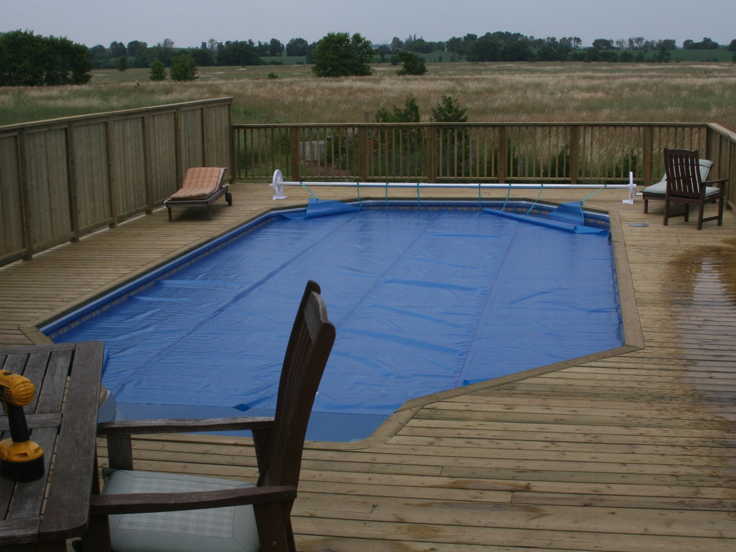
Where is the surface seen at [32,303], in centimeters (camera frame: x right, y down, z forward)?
(-266, 22, 624)

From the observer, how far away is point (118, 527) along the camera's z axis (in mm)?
2112

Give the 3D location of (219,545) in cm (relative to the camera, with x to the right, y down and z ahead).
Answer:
(-39, 70, 206)

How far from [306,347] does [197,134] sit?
388 inches

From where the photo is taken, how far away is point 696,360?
15.6ft

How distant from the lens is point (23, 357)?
2592 millimetres

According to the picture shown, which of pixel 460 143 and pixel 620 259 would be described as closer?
pixel 620 259

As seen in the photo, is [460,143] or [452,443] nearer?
[452,443]

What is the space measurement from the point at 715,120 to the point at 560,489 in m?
20.6

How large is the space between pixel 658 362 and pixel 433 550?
101 inches

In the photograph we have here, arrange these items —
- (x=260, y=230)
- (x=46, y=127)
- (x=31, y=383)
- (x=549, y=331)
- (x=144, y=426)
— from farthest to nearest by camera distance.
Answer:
(x=260, y=230)
(x=46, y=127)
(x=549, y=331)
(x=144, y=426)
(x=31, y=383)

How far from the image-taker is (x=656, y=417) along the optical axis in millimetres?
3878

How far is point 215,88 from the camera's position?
37.5m

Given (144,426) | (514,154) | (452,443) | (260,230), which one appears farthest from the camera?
(514,154)

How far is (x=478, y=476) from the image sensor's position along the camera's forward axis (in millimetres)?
3232

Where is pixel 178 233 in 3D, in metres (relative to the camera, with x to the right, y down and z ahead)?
(-2.21, -0.50, 9.19)

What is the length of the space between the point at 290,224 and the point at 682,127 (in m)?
5.77

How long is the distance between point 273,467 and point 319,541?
73 centimetres

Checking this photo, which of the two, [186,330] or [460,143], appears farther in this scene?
[460,143]

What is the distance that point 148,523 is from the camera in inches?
84.7

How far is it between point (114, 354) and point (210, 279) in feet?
7.07

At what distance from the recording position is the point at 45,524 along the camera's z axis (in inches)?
63.6

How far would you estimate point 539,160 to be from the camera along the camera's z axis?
1237 centimetres
